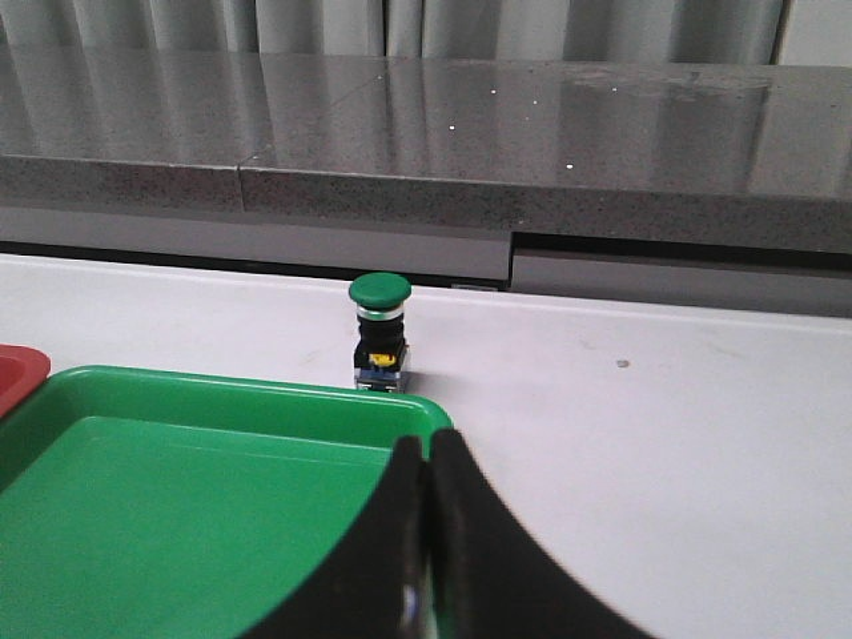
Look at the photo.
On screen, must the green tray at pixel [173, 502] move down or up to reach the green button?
up
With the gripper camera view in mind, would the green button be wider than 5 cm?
no
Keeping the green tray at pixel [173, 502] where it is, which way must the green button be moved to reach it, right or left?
left
